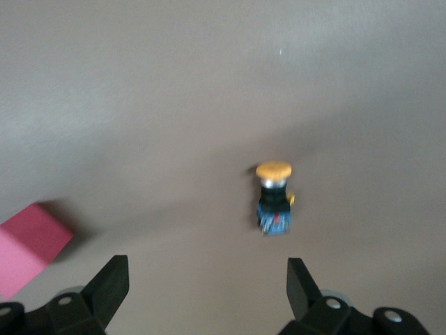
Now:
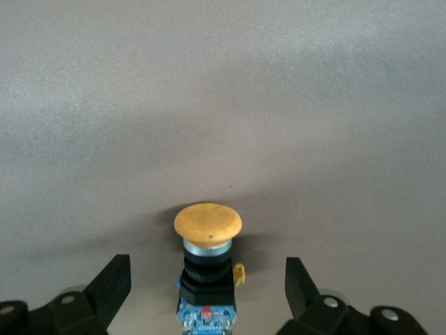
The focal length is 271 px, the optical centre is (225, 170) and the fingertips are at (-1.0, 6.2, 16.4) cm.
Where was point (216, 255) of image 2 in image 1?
[279, 187]
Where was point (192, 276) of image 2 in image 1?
[267, 199]
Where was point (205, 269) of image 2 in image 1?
[273, 195]
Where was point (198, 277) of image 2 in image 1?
[270, 199]
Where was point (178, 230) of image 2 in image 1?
[257, 175]
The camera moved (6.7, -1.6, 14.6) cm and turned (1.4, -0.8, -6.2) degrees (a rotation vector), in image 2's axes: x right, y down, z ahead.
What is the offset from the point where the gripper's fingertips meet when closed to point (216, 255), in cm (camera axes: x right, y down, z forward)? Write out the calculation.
In image 1: (279, 187)
Lens distortion: small
With the camera's turn undone = (279, 187) rotated by (-1.4, 0.8, 6.2) degrees = (281, 200)
Shift in x = 281 - 216 = 65 px
Pixels from centre = 281 - 225 = 56 px
Depth = (focal length × move right - pixels from centre × move ahead) / shift = (271 × 6.7 - 56 × 14.6) / 65 = (1815.7 - 817.6) / 65 = 998.1 / 65 = 15.4 cm
Right of the camera = (x - centre x) × depth / focal length = (216 - 225) × 15.4 / 271 = -0.5 cm
Down from the camera = (y - centre y) × depth / focal length = (255 - 170) × 15.4 / 271 = 4.8 cm
Offset = (right, down, depth) - fingertips = (-0.5, 4.8, 15.4) - (-1.0, 6.2, 16.4) = (0.5, -1.4, -1.0) cm
Between the fingers? maybe
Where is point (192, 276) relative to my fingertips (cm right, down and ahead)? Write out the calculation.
In image 1: (267, 199)
Lens distortion: small
With the camera's turn undone = (267, 199) rotated by (-1.4, 0.8, 6.2) degrees = (267, 210)
Shift in x = 267 - 192 = 75 px
Pixels from centre = 267 - 225 = 42 px
Depth = (focal length × move right - pixels from centre × move ahead) / shift = (271 × 6.7 - 42 × 14.6) / 75 = (1815.7 - 613.2) / 75 = 1202.5 / 75 = 16.0 cm
Right of the camera = (x - centre x) × depth / focal length = (192 - 225) × 16.0 / 271 = -1.9 cm
Down from the camera = (y - centre y) × depth / focal length = (276 - 170) × 16.0 / 271 = 6.3 cm
Offset = (right, down, depth) - fingertips = (-1.9, 6.3, 16.0) - (-1.0, 6.2, 16.4) = (-0.9, 0.1, -0.4) cm
Between the fingers? yes
